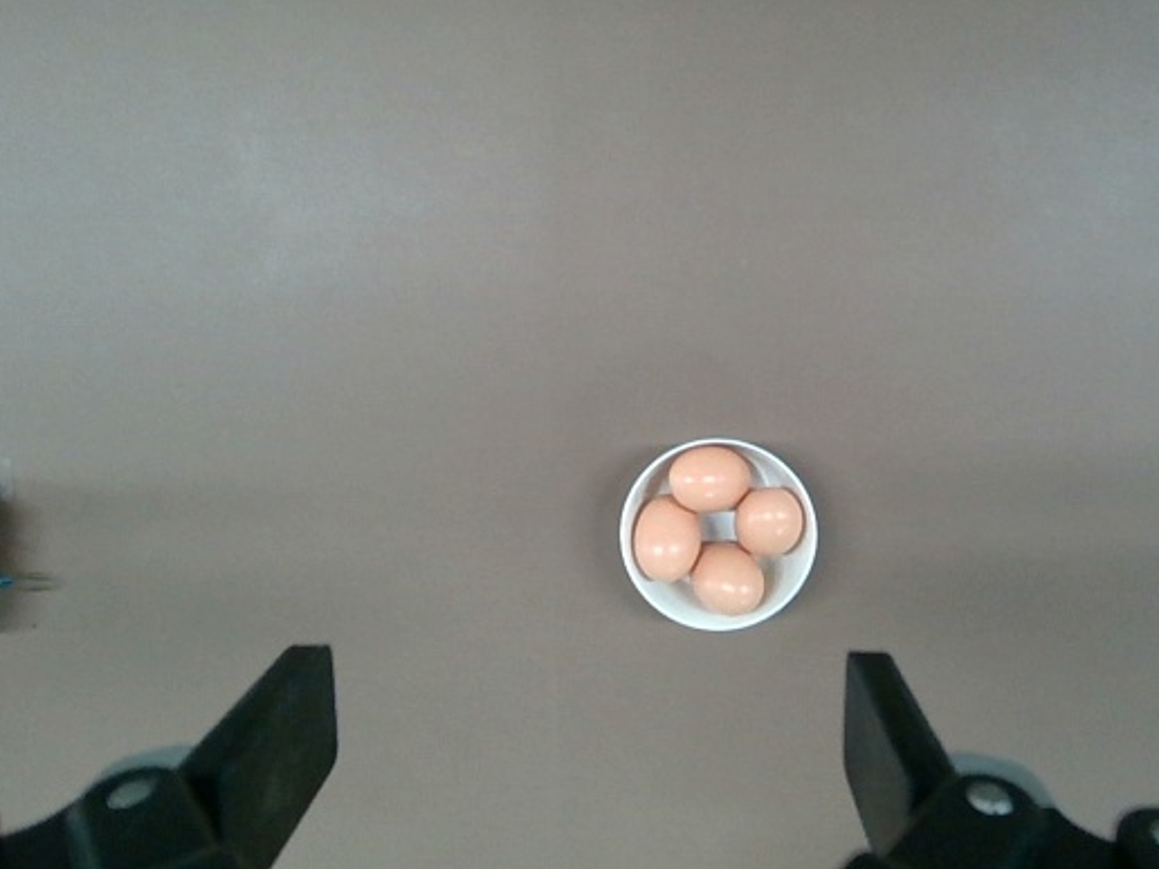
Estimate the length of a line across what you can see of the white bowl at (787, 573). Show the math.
True size ≈ 12.0 cm
Edge pixels: (621, 534), (816, 534)
Apparent size = 816 - 621 = 195 px
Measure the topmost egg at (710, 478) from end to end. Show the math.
True size ≈ 5.0 cm
Edge pixels: (670, 483), (750, 474)
Apparent size = √((750 - 670)² + (483 - 474)²) = 81 px
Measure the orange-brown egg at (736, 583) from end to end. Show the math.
True size ≈ 4.3 cm
Edge pixels: (695, 565), (761, 594)
Apparent size = √((761 - 695)² + (594 - 565)²) = 72 px
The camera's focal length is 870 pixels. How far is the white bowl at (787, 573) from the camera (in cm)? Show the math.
Depth = focal length · true size / apparent size = 870 · 12.0 / 195 = 53.5 cm
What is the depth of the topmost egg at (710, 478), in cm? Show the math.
Depth = focal length · true size / apparent size = 870 · 5.0 / 81 = 53.7 cm
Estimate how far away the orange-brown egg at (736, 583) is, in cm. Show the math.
Depth = focal length · true size / apparent size = 870 · 4.3 / 72 = 52.0 cm
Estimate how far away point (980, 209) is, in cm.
55.1
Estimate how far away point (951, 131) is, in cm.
54.8
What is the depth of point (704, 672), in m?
0.581
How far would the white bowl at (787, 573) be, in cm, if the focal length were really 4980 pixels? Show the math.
Depth = focal length · true size / apparent size = 4980 · 12.0 / 195 = 306.5 cm
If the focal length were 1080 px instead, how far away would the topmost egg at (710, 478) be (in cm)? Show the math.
Depth = focal length · true size / apparent size = 1080 · 5.0 / 81 = 66.7 cm
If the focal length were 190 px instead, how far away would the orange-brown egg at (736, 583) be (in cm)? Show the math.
Depth = focal length · true size / apparent size = 190 · 4.3 / 72 = 11.3 cm
